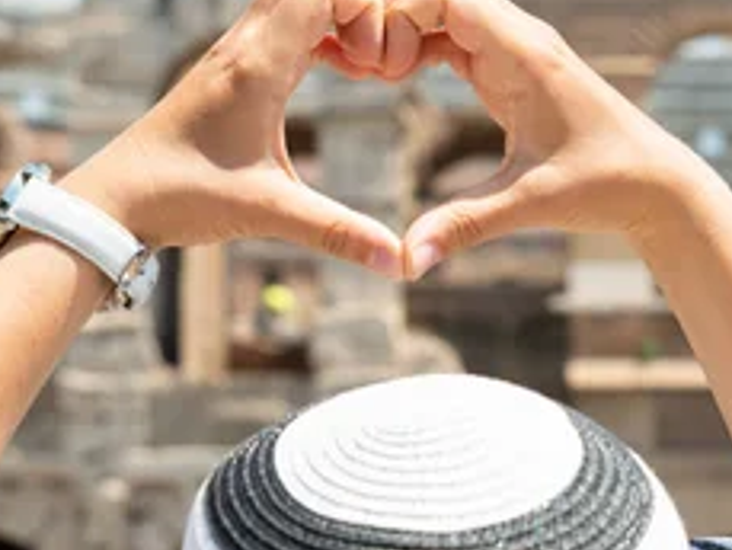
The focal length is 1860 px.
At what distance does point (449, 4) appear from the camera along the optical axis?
2.00 meters

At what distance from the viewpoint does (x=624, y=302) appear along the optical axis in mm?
14910

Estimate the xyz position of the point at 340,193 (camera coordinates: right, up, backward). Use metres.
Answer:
(-0.21, 0.66, -15.08)

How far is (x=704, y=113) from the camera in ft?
94.8

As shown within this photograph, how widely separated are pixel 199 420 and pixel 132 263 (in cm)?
1328

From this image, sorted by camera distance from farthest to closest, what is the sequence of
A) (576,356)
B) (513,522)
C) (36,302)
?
(576,356) → (36,302) → (513,522)

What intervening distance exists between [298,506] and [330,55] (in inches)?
27.0

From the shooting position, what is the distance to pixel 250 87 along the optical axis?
194cm

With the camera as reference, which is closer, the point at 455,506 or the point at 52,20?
the point at 455,506

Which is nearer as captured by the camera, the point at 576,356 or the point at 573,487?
the point at 573,487

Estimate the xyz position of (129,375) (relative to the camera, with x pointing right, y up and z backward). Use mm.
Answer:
(-1918, -814, -15123)

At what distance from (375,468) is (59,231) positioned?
0.51 metres

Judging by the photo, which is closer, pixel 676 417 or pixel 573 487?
pixel 573 487

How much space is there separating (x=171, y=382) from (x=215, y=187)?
1334cm

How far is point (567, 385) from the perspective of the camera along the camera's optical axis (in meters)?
15.2

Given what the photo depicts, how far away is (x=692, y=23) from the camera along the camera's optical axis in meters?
15.2

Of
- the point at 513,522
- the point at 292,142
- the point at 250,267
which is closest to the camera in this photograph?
the point at 513,522

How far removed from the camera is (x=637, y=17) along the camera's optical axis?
1522cm

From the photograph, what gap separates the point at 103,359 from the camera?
49.7 feet

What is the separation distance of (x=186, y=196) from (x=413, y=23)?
12.4 inches

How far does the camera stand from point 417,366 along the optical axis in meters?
14.9

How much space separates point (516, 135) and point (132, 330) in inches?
529

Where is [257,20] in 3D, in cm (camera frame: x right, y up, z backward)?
(-11, 27, -195)
